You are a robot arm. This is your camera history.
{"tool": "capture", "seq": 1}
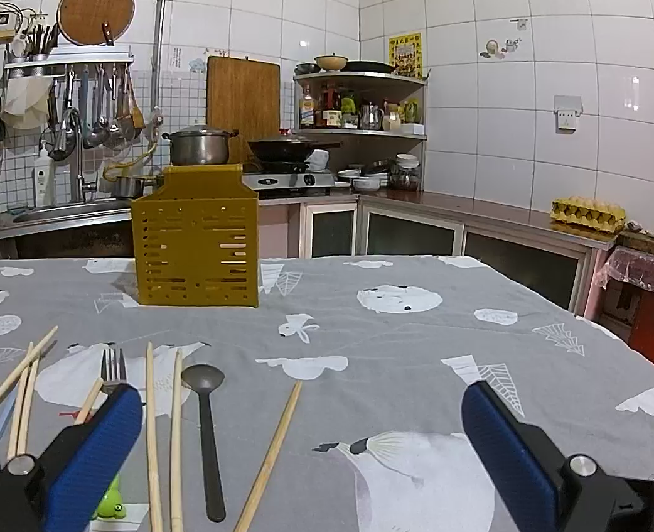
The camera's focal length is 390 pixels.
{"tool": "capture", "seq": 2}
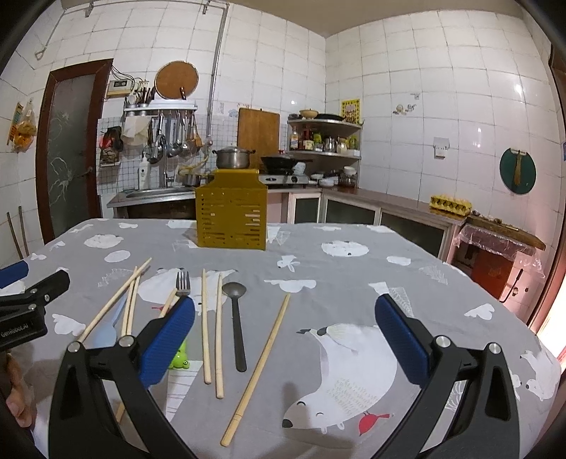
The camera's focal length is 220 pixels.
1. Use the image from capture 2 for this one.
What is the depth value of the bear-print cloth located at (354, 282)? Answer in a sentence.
Looking through the camera, the bear-print cloth located at (354, 282) is about 0.343 m away.
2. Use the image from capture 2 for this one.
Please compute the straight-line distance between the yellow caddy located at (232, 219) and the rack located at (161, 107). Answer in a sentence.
In the real scene, the yellow caddy located at (232, 219) and the rack located at (161, 107) are separated by 1.454 m, point to point.
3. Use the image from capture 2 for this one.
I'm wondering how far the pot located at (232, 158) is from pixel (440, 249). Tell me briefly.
Straight-line distance, pixel (440, 249) to the pot located at (232, 158): 1.464 m.
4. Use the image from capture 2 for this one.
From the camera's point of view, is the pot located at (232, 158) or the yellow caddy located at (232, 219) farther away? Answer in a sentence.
Of the yellow caddy located at (232, 219) and the pot located at (232, 158), the one with the larger depth is the pot.
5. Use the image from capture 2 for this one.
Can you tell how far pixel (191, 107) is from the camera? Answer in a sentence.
As far as I can tell, pixel (191, 107) is 1.396 m from the camera.
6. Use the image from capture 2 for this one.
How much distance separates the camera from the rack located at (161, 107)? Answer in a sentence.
From where the picture was taken, the rack located at (161, 107) is about 1.244 m away.
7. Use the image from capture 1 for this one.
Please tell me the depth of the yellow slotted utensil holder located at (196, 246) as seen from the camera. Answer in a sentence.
The camera is separated from the yellow slotted utensil holder located at (196, 246) by 0.433 m.
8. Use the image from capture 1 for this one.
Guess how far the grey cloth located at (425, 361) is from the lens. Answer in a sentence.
Relative to the camera, the grey cloth located at (425, 361) sits at a depth of 0.345 m.
